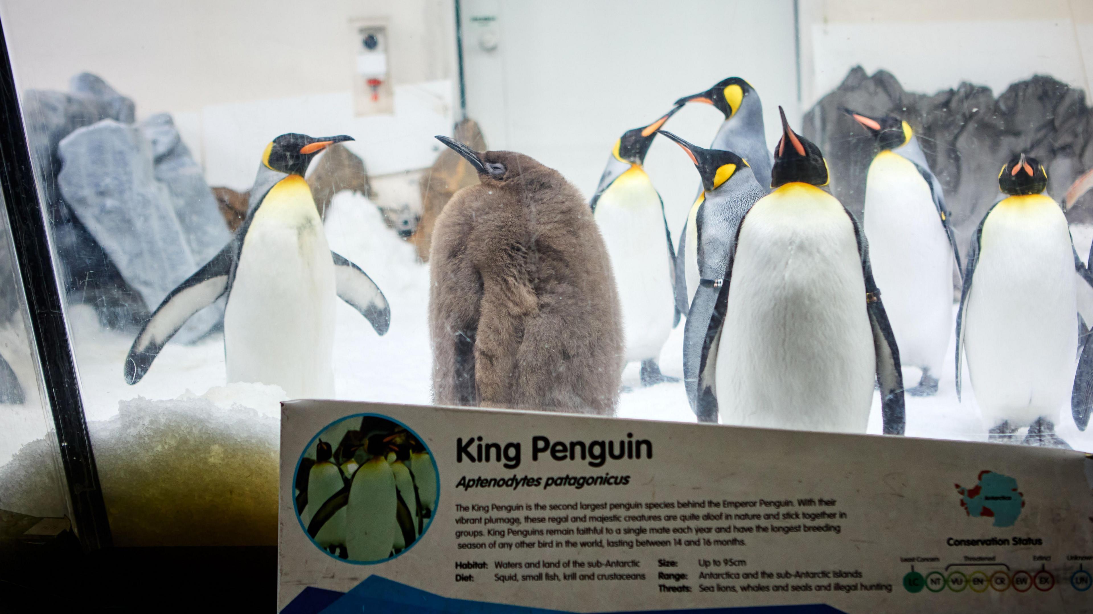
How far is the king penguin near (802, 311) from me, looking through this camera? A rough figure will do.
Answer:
The estimated depth of the king penguin near (802, 311) from the camera is 6 feet.
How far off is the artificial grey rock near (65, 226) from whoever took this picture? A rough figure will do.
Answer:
In camera coordinates, the artificial grey rock near (65, 226) has a depth of 7 feet.
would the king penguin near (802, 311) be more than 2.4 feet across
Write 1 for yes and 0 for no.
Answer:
0
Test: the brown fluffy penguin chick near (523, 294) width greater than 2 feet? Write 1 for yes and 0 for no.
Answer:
0
